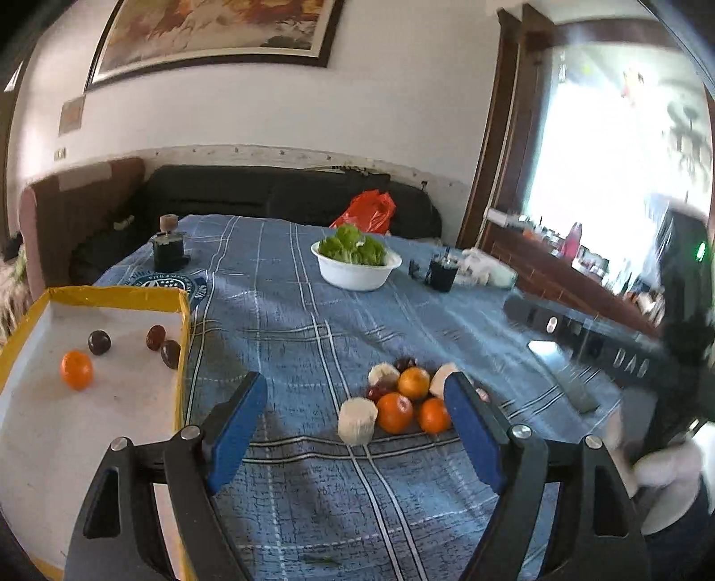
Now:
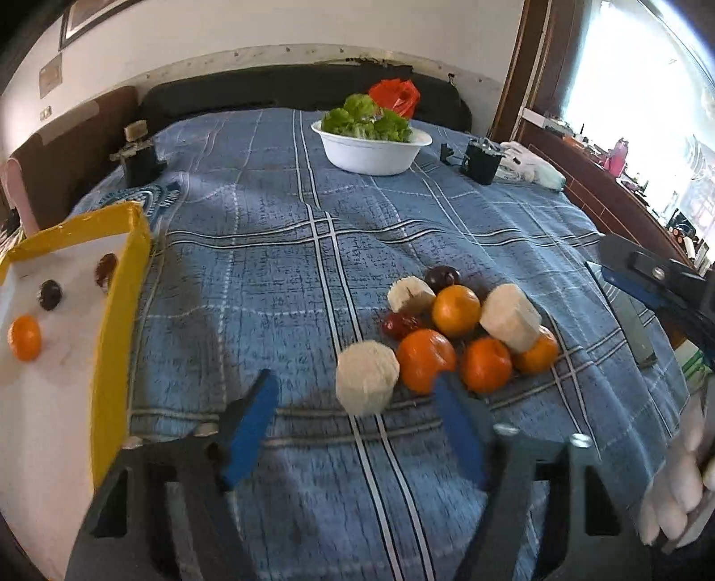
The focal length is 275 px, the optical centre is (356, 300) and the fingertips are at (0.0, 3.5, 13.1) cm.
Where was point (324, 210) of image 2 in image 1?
[323, 318]
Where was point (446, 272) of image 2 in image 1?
[408, 360]
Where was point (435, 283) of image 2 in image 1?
[400, 367]
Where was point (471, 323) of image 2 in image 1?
[424, 391]
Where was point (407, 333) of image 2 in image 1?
[381, 396]
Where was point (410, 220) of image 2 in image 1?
[383, 326]
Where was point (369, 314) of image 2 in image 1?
[356, 387]
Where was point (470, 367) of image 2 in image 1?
[423, 417]
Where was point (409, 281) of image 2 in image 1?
[382, 366]
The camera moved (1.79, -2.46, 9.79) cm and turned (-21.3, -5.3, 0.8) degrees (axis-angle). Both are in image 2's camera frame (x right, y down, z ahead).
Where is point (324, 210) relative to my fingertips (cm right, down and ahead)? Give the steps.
Same point in image 1: (323, 318)
Lens distortion: small
Corrected for the turn = (323, 318) rotated by (21.3, 5.3, -0.8) degrees = (347, 213)
Disparity in x = 347 - 324 = 23 px
Pixels from centre = 347 - 356 = -9 px
Depth = (focal length * move right - pixels from centre * move ahead) / disparity = (275 * 1.79 - (-9) * 9.79) / 23 = (492.25 - (-88.11)) / 23 = 580.36 / 23 = 25.2 cm
Right of the camera: about -3.0 cm
Down from the camera: about -8.6 cm
Offset = (right, down, depth) - fingertips = (-3.0, -8.6, 25.2) - (0.0, 3.5, 13.1) = (-3.0, -12.1, 12.1) cm
Between the fingers? no
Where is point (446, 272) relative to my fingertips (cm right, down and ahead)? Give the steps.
Same point in image 1: (408, 360)
Lens distortion: too large to triangulate
Depth: about 19.2 cm
Right of the camera: about 6.5 cm
Down from the camera: about -2.0 cm
Offset = (right, down, depth) - fingertips = (6.5, -2.0, 19.2) - (0.0, 3.5, 13.1) = (6.5, -5.5, 6.1) cm
Between the fingers? no
